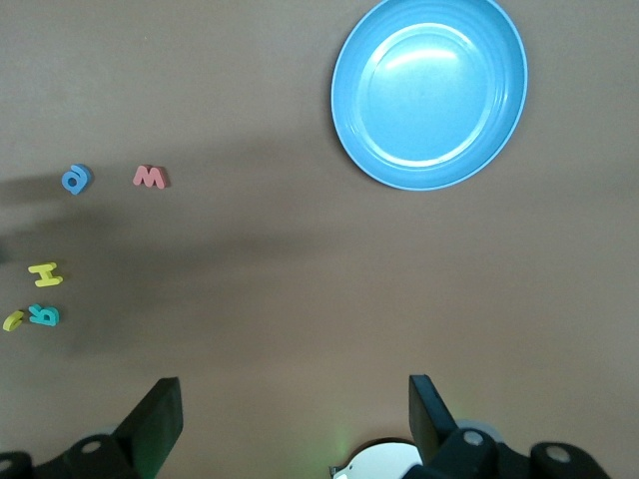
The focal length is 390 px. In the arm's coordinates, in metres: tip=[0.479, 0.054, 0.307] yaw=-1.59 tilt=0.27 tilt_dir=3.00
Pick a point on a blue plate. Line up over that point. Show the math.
Blue plate: pixel (431, 75)
Going straight down, the gripper lands at: (318, 192)
Error right in the image ≈ 0.119 m
Error up in the image ≈ 0.125 m
Image right, in the arm's axes = (cos(yaw), sin(yaw)) = (cos(-1.59), sin(-1.59)) = (-0.019, -1.000)
Image up, in the arm's axes = (-sin(yaw), cos(yaw)) = (1.000, -0.019)
Move = error right × image right + error up × image up = 0.119 × (-0.019, -1.000) + 0.125 × (1.000, -0.019) = (0.123, -0.121) m
Goal = tip + move = (0.479, 0.054) + (0.123, -0.121) = (0.602, -0.067) m
Distance to move = √(0.123² + (-0.121)²) = 0.173 m
Lined up before the move (within 0.02 m)? 0.173 ≥ 0.02, so no
